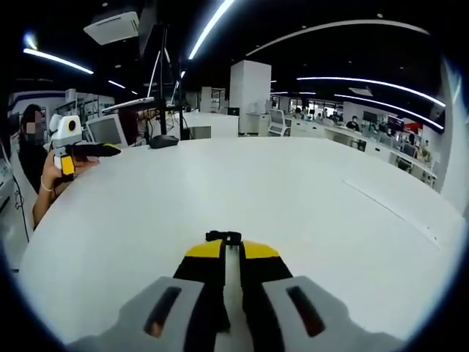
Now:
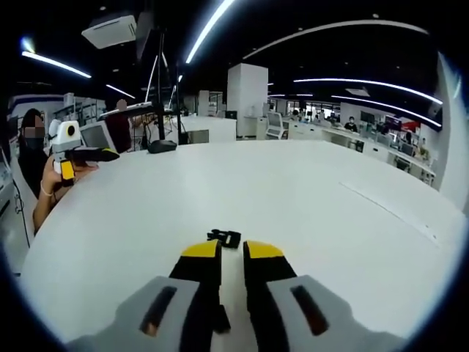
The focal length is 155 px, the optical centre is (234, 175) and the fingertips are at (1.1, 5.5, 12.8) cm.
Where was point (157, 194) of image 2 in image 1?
[161, 189]
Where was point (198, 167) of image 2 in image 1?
[203, 162]
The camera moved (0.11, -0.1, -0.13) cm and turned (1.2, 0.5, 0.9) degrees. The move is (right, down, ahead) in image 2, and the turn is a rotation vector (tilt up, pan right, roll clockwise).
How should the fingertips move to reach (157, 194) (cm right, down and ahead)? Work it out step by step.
In image 1: (161, 189)
Lens distortion: small
With the camera's turn undone = (161, 189) rotated by (-1.2, -0.5, -0.9) degrees = (159, 194)
Parallax in x = 159 - 157 = 2 px, too small to triangulate
Depth ≈ 22.0 cm
Right of the camera ≈ -11.9 cm
Down from the camera ≈ 3.0 cm
From the fingertips = (right, down, depth) - fingertips = (-11.9, 3.0, 22.0) - (1.1, 5.5, 12.8) = (-13.0, -2.5, 9.2) cm
If I closed now, would that point be between the fingertips? no
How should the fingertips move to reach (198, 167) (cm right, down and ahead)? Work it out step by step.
In image 1: (203, 162)
Lens distortion: small
With the camera's turn undone = (203, 162) rotated by (-1.2, -0.5, -0.9) degrees = (201, 166)
Parallax in x = 201 - 198 = 3 px, too small to triangulate
Depth ≈ 33.3 cm
Right of the camera = (x - centre x) · depth / focal length = (198 - 234) · 33.3 / 155 = -7.7 cm
Down from the camera = (y - centre y) · depth / focal length = (167 - 175) · 33.3 / 155 = -1.7 cm
From the fingertips = (right, down, depth) - fingertips = (-7.7, -1.7, 33.3) - (1.1, 5.5, 12.8) = (-8.8, -7.2, 20.5) cm
If I closed now, would that point be between the fingertips? no
